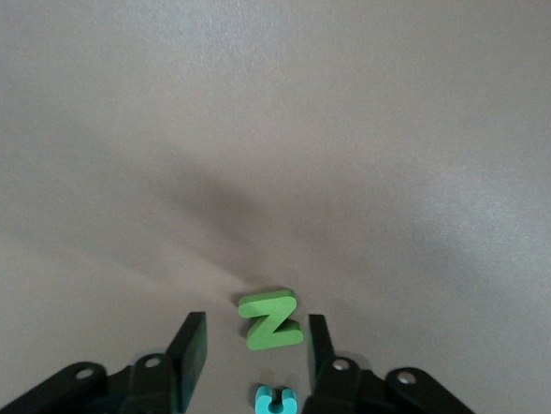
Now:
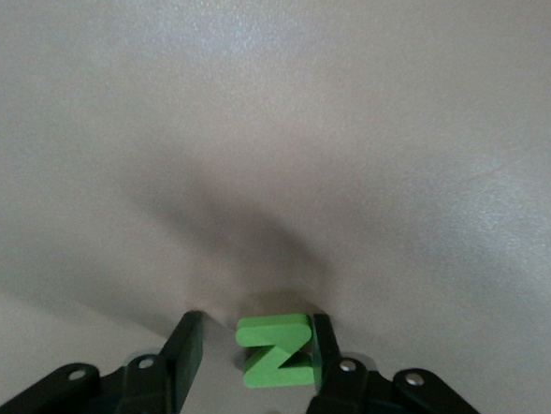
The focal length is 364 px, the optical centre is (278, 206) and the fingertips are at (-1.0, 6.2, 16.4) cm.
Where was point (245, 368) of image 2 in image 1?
[245, 334]
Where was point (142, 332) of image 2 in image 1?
[154, 300]
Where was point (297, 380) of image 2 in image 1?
[288, 341]
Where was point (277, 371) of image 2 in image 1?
[272, 335]
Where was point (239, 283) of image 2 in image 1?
[237, 264]
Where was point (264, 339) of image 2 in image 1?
[261, 311]
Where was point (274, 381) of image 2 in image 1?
[269, 344]
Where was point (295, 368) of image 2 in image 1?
[286, 331]
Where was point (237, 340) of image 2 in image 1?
[239, 313]
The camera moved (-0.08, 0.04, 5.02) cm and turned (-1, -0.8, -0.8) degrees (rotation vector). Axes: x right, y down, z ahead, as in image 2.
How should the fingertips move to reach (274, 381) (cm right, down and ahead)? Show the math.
Same point in image 1: (269, 344)
Lens distortion: small
Corrected for the turn = (269, 344) rotated by (1, 0.8, 0.8) degrees = (272, 337)
Parallax in y = 337 − 381 = -44 px
Pixels from centre = 337 − 206 = 131 px
Depth = (focal length × move down − pixels from centre × move ahead) / parallax = (364 × 0.04 − 131 × 5.02) / (-44) = (14.56 − 657.62) / (-44) = -643.06 / (-44) = 14.6 cm
Right of the camera = (x − centre x) × depth / focal length = (274 − 278) × 14.6 / 364 = -0.2 cm
Down from the camera = (y − centre y) × depth / focal length = (381 − 206) × 14.6 / 364 = 7.0 cm
From the fingertips = (right, down, depth) − fingertips = (-0.2, 7.0, 14.6) − (-1.0, 6.2, 16.4) = (0.8, 0.8, -1.8) cm
Would the fingertips close on that exact spot? yes
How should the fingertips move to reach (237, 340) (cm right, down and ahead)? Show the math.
Same point in image 1: (239, 313)
Lens distortion: small
Corrected for the turn = (239, 313) rotated by (1, 0.8, 0.8) degrees = (243, 305)
Parallax in y = 305 − 340 = -35 px
Pixels from centre = 305 − 206 = 99 px
Depth = (focal length × move down − pixels from centre × move ahead) / parallax = (364 × 0.04 − 99 × 5.02) / (-35) = (14.56 − 496.98) / (-35) = -482.42 / (-35) = 13.8 cm
Right of the camera = (x − centre x) × depth / focal length = (237 − 278) × 13.8 / 364 = -1.6 cm
Down from the camera = (y − centre y) × depth / focal length = (340 − 206) × 13.8 / 364 = 5.1 cm
From the fingertips = (right, down, depth) − fingertips = (-1.6, 5.1, 13.8) − (-1.0, 6.2, 16.4) = (-0.6, -1.1, -2.6) cm
Would the fingertips close on that exact spot? maybe
